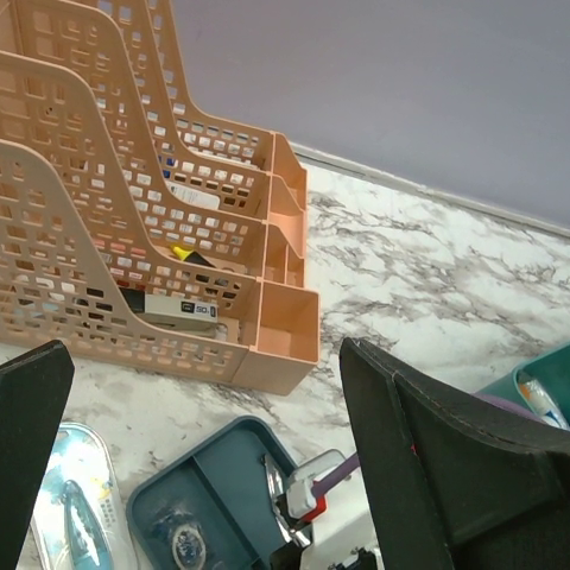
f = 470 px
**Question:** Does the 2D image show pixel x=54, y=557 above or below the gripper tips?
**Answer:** Below.

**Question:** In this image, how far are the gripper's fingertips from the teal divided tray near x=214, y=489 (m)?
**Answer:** Approximately 0.325 m.

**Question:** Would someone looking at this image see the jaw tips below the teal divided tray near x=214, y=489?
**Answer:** No.

